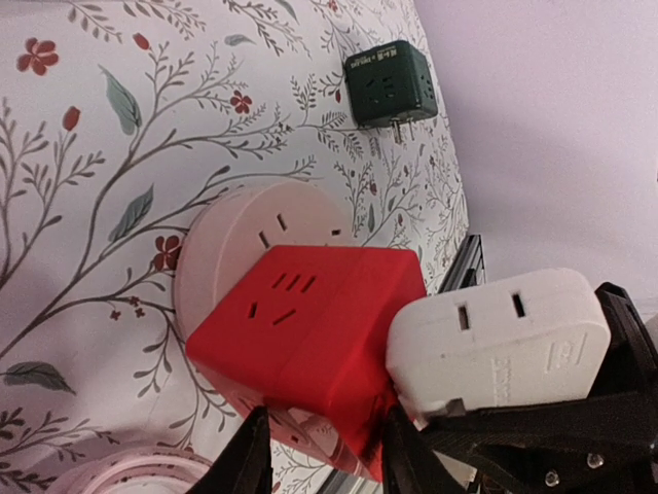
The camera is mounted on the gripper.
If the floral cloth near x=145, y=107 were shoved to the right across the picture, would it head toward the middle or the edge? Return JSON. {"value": "the middle"}
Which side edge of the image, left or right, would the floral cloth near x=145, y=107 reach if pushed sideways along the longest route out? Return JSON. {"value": "right"}
